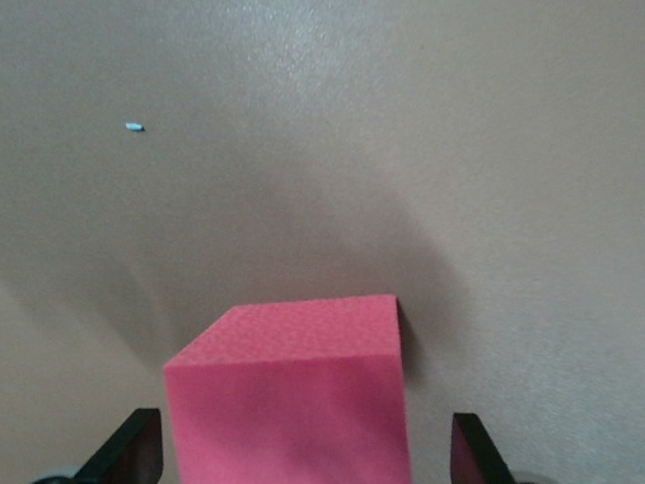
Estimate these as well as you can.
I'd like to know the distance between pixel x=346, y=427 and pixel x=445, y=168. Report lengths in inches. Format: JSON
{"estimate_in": 3.7}
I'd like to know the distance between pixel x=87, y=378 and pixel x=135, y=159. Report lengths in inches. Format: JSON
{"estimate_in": 3.4}
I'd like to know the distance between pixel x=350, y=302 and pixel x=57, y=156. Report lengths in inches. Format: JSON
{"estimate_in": 4.7}
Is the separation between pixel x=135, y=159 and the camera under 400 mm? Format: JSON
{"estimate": true}
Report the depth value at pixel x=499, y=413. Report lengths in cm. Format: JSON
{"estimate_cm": 17.5}
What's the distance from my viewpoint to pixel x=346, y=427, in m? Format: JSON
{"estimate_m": 0.116}
